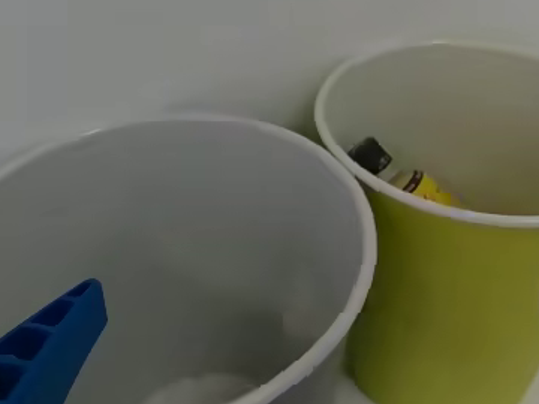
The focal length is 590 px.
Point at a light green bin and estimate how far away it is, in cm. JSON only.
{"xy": [481, 346], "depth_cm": 36.0}
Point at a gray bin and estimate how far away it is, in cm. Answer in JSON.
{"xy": [196, 346], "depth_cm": 44.2}
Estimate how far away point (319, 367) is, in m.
0.225
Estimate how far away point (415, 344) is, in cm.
37.6
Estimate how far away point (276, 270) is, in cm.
39.2
